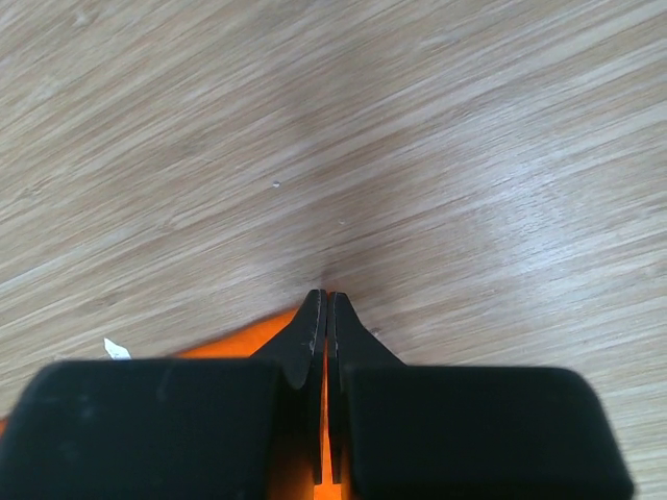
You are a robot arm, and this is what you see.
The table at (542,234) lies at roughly 135 mm from the camera.
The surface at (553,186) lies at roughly 129 mm from the camera.
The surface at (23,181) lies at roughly 160 mm from the camera.
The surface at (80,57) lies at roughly 139 mm from the camera.
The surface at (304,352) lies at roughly 86 mm from the camera.
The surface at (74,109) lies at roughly 146 mm from the camera.
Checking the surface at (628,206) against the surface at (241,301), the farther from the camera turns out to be the surface at (241,301).
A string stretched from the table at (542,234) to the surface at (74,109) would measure 170 mm.
